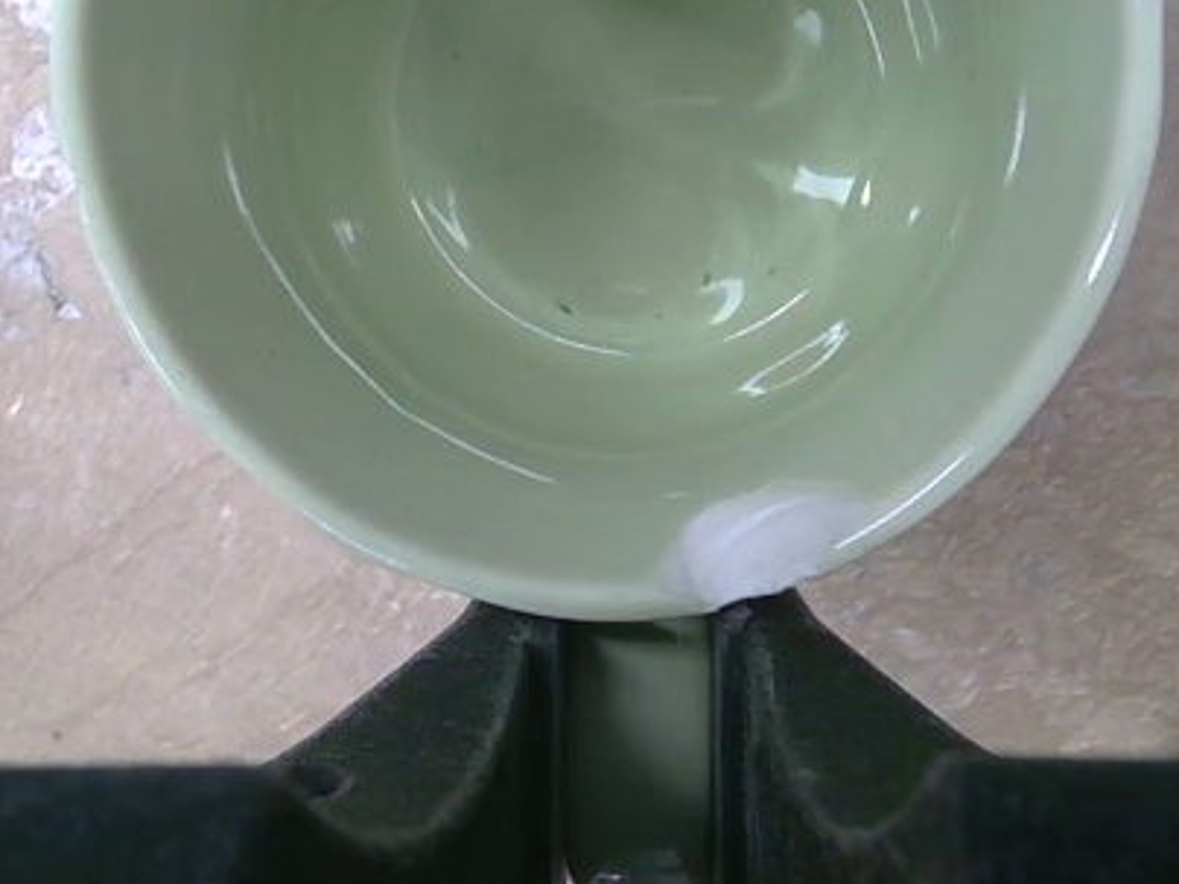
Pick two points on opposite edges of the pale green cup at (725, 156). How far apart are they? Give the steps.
Real span ≈ 8.6 cm
Edge pixels: (71, 156), (1151, 156)
Apparent span = 1151 − 71 = 1080 px
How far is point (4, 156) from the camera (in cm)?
20.3
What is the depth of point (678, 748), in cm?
11.6
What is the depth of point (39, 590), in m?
0.216
